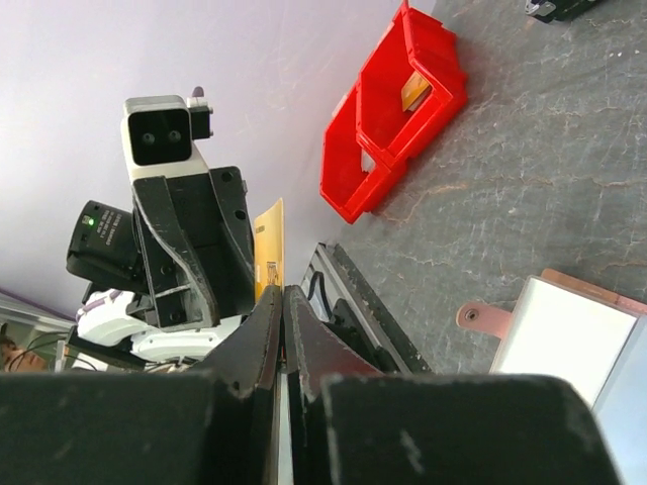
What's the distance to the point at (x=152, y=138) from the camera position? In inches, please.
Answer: approx. 11.3 inches
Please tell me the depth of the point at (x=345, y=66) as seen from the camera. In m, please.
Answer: approx. 0.740 metres
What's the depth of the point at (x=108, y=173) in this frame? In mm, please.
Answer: approx. 711 millimetres
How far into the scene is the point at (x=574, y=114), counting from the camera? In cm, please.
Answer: approx. 35.1 centimetres
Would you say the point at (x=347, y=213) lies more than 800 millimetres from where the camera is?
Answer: no
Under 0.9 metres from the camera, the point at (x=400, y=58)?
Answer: yes
